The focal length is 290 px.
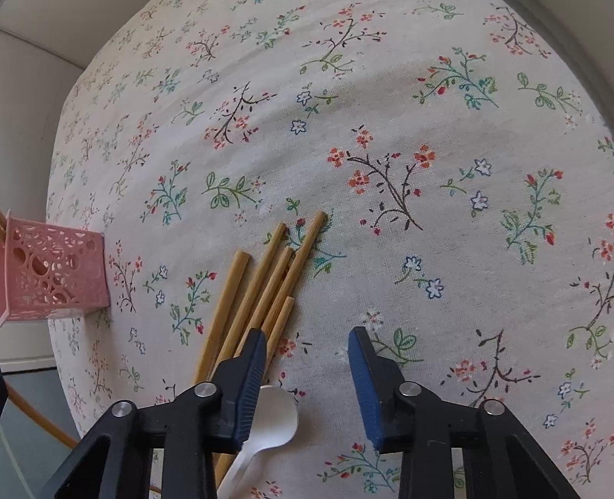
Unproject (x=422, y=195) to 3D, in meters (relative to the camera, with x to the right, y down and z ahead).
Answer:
(0.052, -0.029, 0.121)

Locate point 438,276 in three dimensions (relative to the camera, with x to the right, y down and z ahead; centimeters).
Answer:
(5.8, 0.8, 11.8)

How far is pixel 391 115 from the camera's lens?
128 millimetres

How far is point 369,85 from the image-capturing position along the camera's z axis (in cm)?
13.2

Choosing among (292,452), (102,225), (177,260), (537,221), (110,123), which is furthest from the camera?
(110,123)

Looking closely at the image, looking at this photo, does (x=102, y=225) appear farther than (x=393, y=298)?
Yes

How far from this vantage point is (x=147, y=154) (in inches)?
7.65

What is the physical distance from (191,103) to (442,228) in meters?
0.194

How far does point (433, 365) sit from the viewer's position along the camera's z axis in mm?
115

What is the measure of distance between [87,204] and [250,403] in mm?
285

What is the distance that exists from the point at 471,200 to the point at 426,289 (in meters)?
0.046

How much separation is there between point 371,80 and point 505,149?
0.079 m

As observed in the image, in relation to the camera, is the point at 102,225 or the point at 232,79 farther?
the point at 102,225

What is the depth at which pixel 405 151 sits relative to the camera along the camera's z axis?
0.125 meters

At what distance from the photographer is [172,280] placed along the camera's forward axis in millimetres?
170

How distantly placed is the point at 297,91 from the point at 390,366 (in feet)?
0.492

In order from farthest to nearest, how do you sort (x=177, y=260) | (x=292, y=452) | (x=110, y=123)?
(x=110, y=123), (x=177, y=260), (x=292, y=452)

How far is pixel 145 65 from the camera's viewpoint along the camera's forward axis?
8.70 inches

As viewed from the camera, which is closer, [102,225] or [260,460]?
[260,460]

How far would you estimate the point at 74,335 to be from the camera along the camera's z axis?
22.2 centimetres

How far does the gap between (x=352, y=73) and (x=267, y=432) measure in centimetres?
19.6

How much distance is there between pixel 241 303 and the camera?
0.151 metres

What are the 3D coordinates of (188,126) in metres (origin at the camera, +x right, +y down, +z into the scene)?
(-0.086, -0.095, 0.178)
